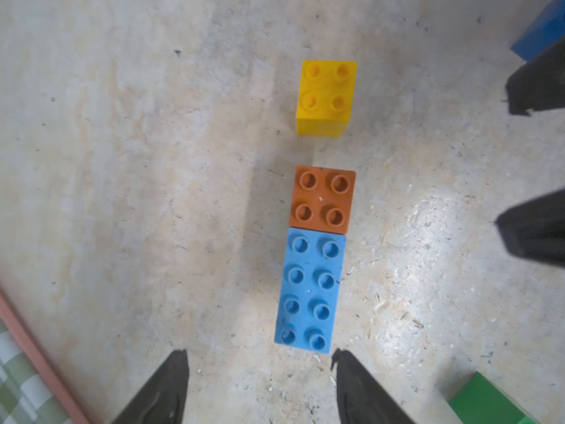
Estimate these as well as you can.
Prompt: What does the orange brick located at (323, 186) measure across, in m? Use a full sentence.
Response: To grasp the orange brick located at (323, 186), the gripper must open about 0.030m.

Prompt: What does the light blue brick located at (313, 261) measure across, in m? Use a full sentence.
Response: To grasp the light blue brick located at (313, 261), the gripper must open about 0.030m.

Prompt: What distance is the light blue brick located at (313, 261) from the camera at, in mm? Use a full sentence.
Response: Relative to the camera, the light blue brick located at (313, 261) sits at a depth of 129mm.

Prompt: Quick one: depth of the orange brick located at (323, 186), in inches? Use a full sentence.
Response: Relative to the camera, the orange brick located at (323, 186) sits at a depth of 4.9in.

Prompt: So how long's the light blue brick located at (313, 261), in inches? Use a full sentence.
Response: Taking its longest dimension, the light blue brick located at (313, 261) measures about 2.4in.

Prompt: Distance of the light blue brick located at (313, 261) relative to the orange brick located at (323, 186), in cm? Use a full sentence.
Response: The light blue brick located at (313, 261) lies at a distance from the orange brick located at (323, 186) of about 3.7cm.

